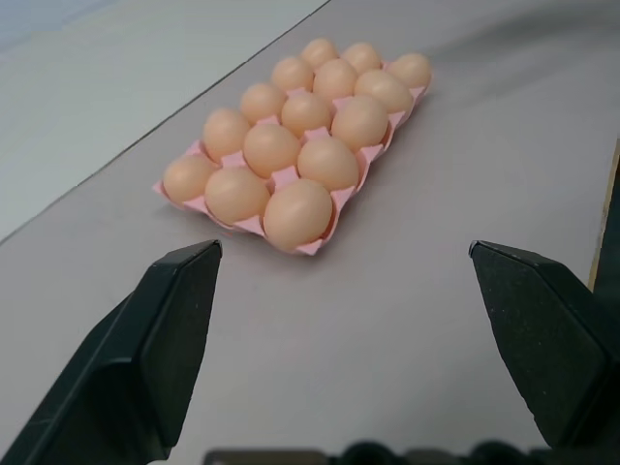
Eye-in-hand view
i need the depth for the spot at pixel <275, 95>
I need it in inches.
12.0 inches
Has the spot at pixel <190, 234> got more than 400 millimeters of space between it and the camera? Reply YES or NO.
NO
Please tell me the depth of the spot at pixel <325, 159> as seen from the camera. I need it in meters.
0.247 meters
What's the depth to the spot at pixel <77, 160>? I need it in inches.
13.8 inches
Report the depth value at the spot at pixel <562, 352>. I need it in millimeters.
67 millimeters
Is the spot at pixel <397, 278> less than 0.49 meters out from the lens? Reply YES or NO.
YES
